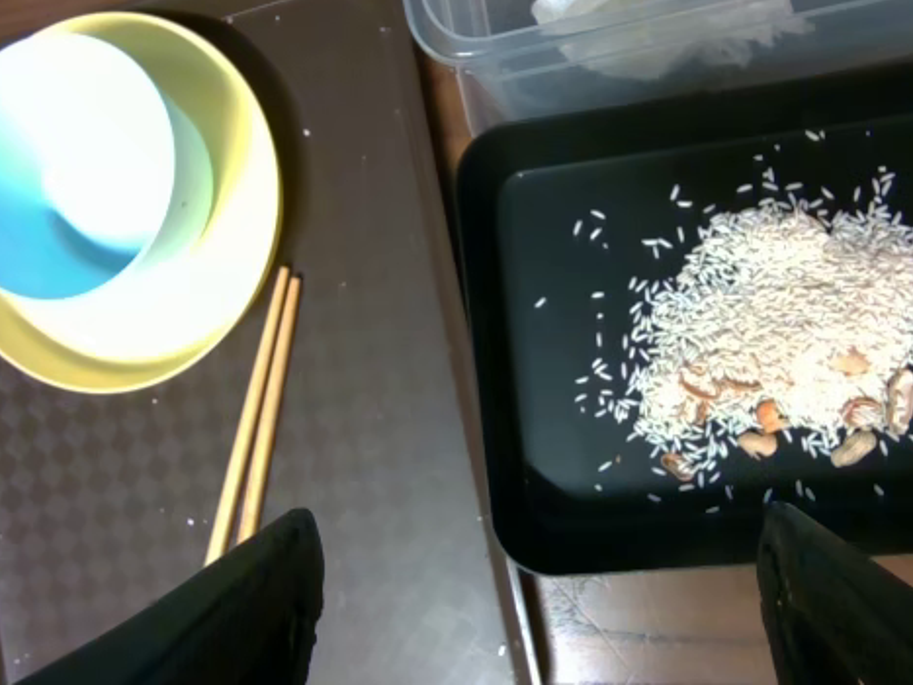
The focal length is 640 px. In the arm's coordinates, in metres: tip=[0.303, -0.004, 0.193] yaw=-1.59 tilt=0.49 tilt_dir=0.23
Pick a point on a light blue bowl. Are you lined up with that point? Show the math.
Light blue bowl: pixel (53, 157)
Where the gripper would land: (587, 426)
Offset right in the image ≈ -0.271 m
Offset up in the image ≈ 0.132 m
Image right, in the arm's axes = (cos(yaw), sin(yaw)) = (cos(-1.59), sin(-1.59)) = (-0.019, -1.000)
Image up, in the arm's axes = (-sin(yaw), cos(yaw)) = (1.000, -0.019)
Move = offset right × image right + offset up × image up = -0.271 × (-0.019, -1.000) + 0.132 × (1.000, -0.019) = (0.137, 0.268) m
New position = tip + move = (0.303, -0.004) + (0.137, 0.268) = (0.440, 0.264) m
Distance to move = √(0.137² + 0.268²) = 0.301 m
Lined up (within 0.02 m)? 0.301 ≥ 0.02, so no
